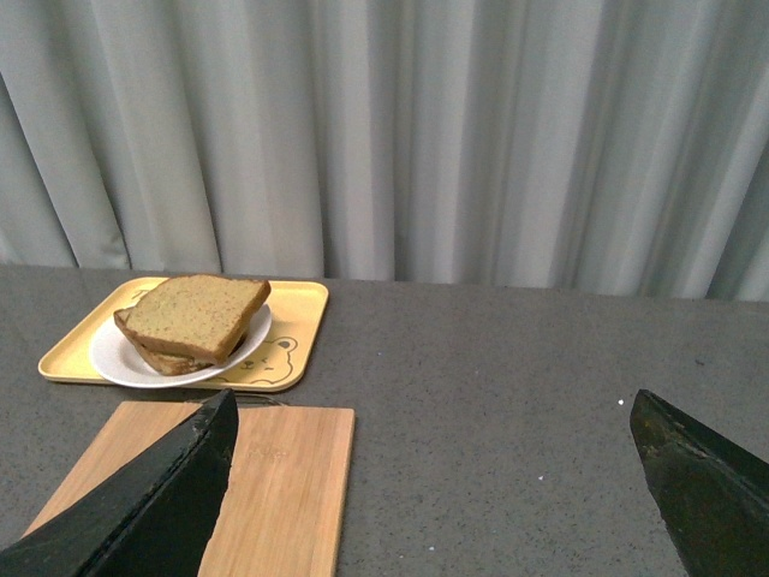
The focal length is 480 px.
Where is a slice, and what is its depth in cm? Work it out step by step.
Location: (196, 315)
Edge pixels: (131, 309), (248, 323)
Size in the image = √((248 - 131)² + (323 - 309)²) = 118 px
Actual size ≈ 13.3 cm
Distance = focal length × actual size / size in the image = 480 × 13.3 / 118 = 54.1 cm
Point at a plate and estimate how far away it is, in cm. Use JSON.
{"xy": [115, 360], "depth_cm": 52.0}
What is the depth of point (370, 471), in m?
0.426
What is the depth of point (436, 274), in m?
0.728
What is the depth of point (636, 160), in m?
0.631
